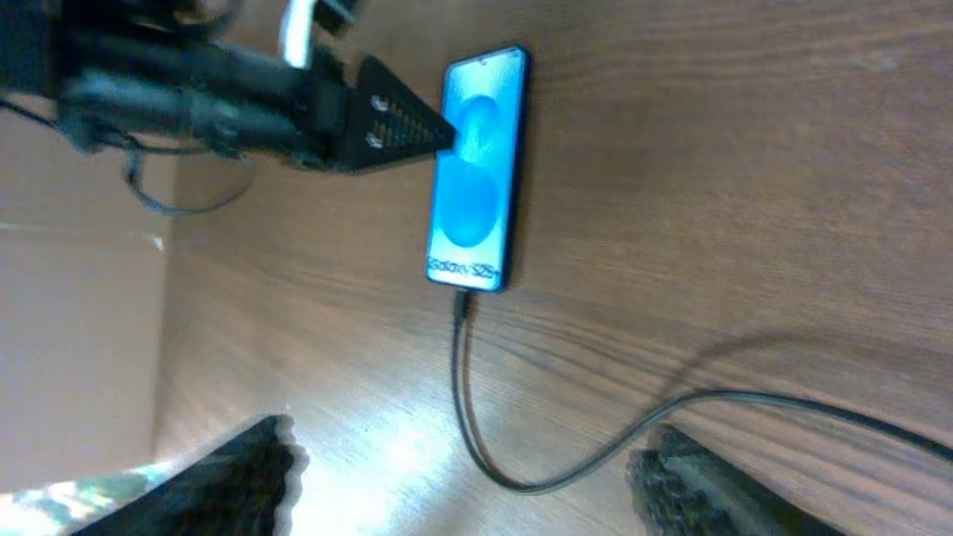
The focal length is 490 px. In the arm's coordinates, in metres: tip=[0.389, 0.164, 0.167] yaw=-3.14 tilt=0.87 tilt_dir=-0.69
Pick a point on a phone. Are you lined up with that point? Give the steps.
Phone: at (484, 81)
Going straight down, the gripper lands at: (725, 365)
Gap right in the image: about -0.142 m
Gap up in the image: about 0.178 m
Image right, in the arm's axes = (cos(yaw), sin(yaw)) = (cos(-3.14), sin(-3.14)) = (-1.000, -0.002)
Image up, in the arm's axes = (-sin(yaw), cos(yaw)) = (0.002, -1.000)
Move = gap right * image right + gap up * image up = -0.142 * (-1.000, -0.002) + 0.178 * (0.002, -1.000) = (0.142, -0.178) m
Goal = tip + move = (0.389, 0.164) + (0.142, -0.178) = (0.531, -0.014) m
Length of the move = sqrt(0.142^2 + (-0.178)^2) = 0.228 m
Lined up (within 0.02 m)? 0.228 >= 0.02, so no
